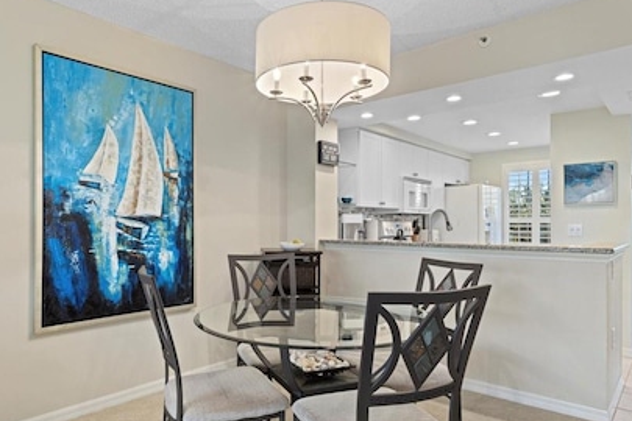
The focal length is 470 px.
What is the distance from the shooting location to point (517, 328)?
10.7ft

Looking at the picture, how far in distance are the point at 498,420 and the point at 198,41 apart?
3180 millimetres

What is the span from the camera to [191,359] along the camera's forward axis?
3.45m

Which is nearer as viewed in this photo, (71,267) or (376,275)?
(71,267)

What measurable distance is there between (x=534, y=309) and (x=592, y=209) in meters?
2.13

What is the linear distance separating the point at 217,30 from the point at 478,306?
245 cm

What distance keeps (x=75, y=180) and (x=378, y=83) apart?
1.85 metres

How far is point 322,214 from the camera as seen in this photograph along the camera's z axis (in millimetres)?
4254

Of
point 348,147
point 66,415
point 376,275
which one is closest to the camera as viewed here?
point 66,415

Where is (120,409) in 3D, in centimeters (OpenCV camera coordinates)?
(-127, 129, 284)

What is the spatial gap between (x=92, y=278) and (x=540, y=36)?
3.17m

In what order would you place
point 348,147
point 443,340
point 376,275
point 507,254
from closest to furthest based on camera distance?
point 443,340 → point 507,254 → point 376,275 → point 348,147

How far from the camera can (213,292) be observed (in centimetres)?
360

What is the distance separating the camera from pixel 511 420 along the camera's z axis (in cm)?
292

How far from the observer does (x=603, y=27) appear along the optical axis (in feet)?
9.53

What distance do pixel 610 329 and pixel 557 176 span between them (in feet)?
7.52

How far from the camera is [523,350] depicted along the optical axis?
10.6 ft

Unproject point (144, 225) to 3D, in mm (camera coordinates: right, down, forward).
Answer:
(-1182, 104, 3085)

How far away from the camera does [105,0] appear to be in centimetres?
269

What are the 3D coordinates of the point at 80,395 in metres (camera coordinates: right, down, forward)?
(-1.48, 1.16, 2.73)

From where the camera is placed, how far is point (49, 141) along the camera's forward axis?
261 cm

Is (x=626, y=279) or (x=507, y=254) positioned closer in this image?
(x=507, y=254)

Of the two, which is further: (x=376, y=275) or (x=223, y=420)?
(x=376, y=275)
